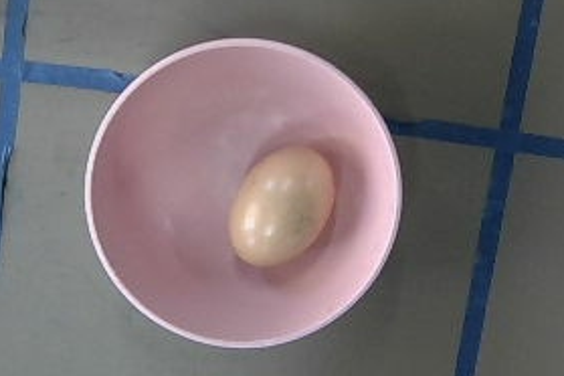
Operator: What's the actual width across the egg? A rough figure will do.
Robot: 0.04 m
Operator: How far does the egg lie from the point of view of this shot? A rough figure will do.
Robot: 0.41 m
